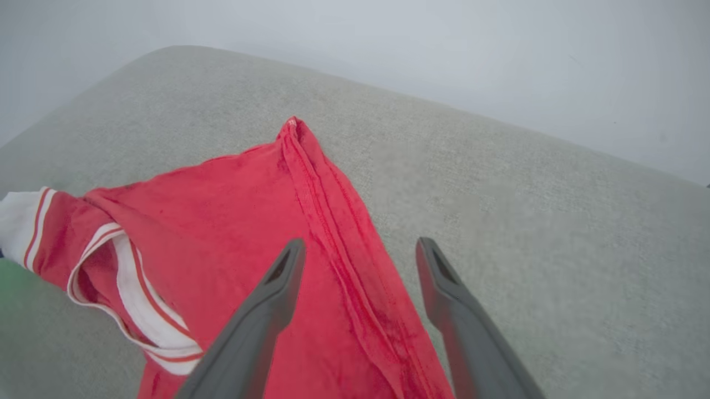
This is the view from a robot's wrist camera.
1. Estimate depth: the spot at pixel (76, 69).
The spot at pixel (76, 69) sits about 29.1in away.
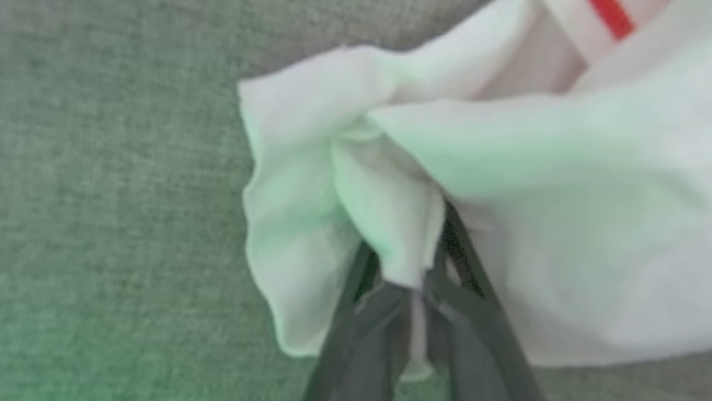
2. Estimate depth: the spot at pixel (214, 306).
The spot at pixel (214, 306) sits about 3.8in away.
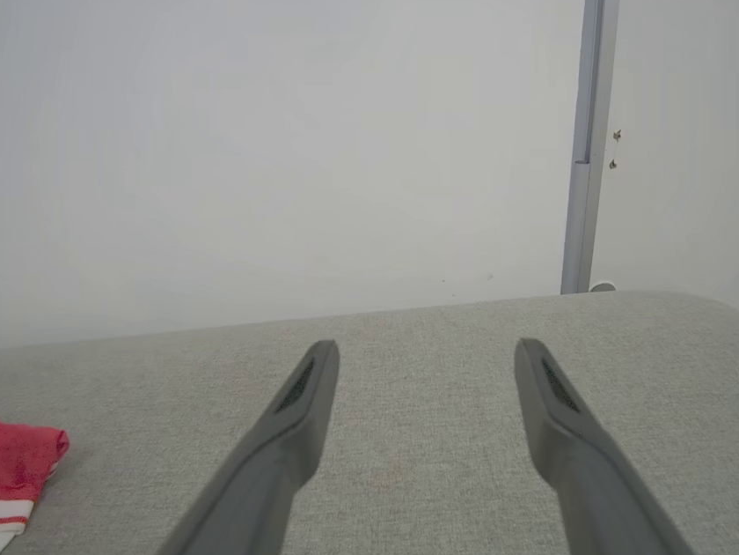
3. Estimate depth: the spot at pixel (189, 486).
The spot at pixel (189, 486) sits about 10.1in away.
